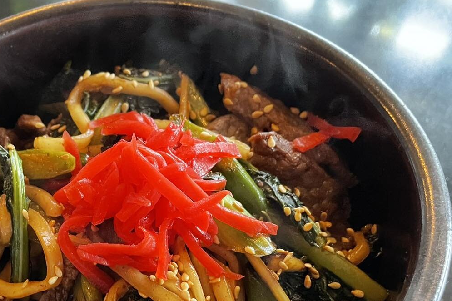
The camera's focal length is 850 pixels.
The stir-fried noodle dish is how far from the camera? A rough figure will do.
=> roughly 238 millimeters
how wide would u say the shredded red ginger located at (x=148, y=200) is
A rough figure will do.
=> roughly 48 millimeters
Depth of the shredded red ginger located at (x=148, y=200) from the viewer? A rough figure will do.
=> roughly 236 millimeters
